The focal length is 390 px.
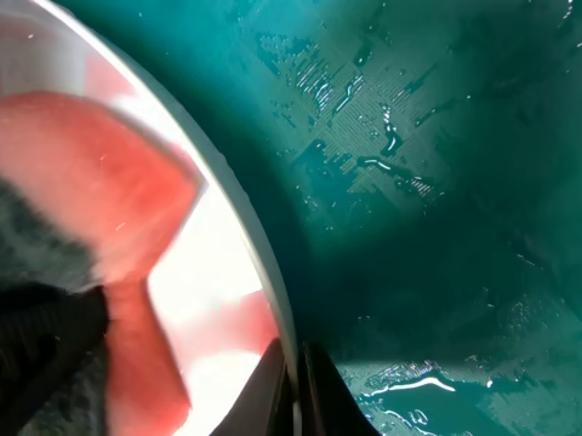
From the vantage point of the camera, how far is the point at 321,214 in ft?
0.292

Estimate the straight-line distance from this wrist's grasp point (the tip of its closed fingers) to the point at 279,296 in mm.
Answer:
16

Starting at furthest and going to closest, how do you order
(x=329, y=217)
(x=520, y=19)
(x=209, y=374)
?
1. (x=209, y=374)
2. (x=329, y=217)
3. (x=520, y=19)

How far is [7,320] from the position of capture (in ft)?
0.270

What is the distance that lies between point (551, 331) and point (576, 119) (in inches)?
1.70

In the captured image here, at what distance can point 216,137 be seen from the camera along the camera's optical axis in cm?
9.1

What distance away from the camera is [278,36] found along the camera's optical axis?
3.12 inches

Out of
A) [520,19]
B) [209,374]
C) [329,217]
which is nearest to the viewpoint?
[520,19]

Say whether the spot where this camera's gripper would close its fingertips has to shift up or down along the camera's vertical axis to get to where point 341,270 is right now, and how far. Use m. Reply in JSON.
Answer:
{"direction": "up", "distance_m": 0.022}

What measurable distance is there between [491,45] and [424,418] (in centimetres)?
8.6

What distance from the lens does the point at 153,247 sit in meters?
0.099

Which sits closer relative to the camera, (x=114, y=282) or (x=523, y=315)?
(x=523, y=315)

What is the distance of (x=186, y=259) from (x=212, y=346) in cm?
2.6

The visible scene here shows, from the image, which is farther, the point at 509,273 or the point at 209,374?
the point at 209,374

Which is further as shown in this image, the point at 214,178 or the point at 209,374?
the point at 209,374

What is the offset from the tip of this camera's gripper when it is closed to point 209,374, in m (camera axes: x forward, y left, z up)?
(0.017, 0.024, -0.010)

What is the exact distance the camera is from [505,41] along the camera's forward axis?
67mm

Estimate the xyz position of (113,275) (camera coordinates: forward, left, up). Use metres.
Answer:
(0.100, 0.045, -0.015)

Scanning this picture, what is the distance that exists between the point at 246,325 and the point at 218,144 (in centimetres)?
4.6

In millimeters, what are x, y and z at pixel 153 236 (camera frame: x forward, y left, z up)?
(96, 34, -5)

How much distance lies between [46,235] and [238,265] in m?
0.042

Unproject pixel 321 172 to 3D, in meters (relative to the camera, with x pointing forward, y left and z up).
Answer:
(0.086, -0.007, 0.010)

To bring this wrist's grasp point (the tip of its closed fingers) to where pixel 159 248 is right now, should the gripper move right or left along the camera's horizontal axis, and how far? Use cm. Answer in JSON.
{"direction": "left", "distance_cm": 3.4}

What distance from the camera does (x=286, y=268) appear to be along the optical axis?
96 millimetres

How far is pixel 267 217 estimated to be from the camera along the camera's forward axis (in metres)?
0.094

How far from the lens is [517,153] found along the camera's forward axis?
72 millimetres
